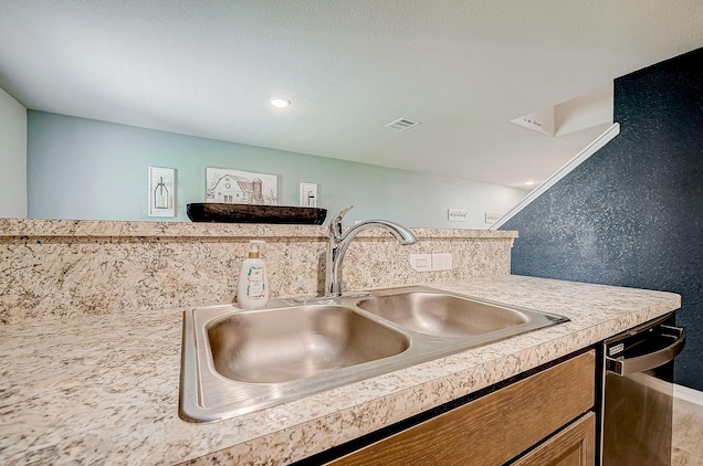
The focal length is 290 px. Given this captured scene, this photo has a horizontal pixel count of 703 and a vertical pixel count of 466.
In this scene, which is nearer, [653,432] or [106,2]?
[653,432]

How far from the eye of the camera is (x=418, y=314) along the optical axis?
98 centimetres

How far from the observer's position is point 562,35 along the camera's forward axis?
5.53 feet

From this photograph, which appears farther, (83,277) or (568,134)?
(568,134)

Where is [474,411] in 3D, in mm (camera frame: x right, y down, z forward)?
(188, 272, 448)

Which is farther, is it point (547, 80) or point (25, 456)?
point (547, 80)

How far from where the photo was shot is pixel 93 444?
26 cm

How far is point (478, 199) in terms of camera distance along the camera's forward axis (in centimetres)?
582

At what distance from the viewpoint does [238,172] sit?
11.9ft

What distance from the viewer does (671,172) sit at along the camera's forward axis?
5.90ft

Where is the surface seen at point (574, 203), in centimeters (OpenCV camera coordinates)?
(160, -21, 212)

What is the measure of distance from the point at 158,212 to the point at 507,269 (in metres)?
3.40

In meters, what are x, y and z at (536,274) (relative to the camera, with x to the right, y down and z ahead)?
(1.40, 0.31, 2.22)

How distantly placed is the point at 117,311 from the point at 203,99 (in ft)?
7.69

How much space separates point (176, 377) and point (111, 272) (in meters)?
0.46

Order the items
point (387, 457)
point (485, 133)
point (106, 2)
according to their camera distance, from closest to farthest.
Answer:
1. point (387, 457)
2. point (106, 2)
3. point (485, 133)

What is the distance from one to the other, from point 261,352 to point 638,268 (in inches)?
93.0

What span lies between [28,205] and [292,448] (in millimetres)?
3754

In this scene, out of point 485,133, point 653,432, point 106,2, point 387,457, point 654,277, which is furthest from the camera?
point 485,133

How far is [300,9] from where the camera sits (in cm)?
156

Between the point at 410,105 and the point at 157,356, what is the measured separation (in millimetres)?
2614

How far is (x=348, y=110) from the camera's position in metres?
2.71

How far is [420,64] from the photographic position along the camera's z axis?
2.00 meters
